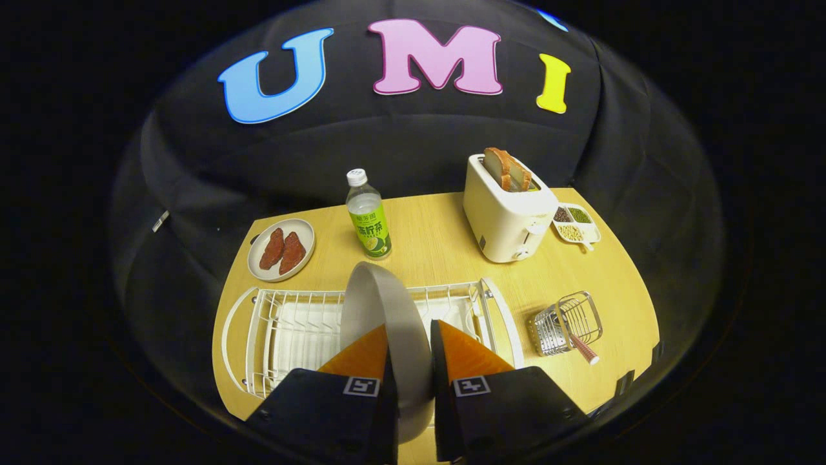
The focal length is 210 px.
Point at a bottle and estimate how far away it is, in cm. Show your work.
Location: (368, 216)
Opposite edges: (351, 218), (383, 208)
Size in the image = sqrt((383 - 351)^2 + (218 - 208)^2) = 34 px
Actual size ≈ 5.6 cm
Distance = focal length * actual size / size in the image = 210 * 5.6 / 34 = 34.6 cm
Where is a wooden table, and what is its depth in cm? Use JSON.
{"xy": [439, 252], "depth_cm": 45.0}
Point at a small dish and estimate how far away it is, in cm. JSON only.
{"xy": [282, 249], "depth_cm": 42.2}
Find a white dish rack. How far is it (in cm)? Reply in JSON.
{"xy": [283, 326], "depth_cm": 30.7}
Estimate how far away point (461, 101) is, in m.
0.423
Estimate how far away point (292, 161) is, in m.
0.446
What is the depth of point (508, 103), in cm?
44.3
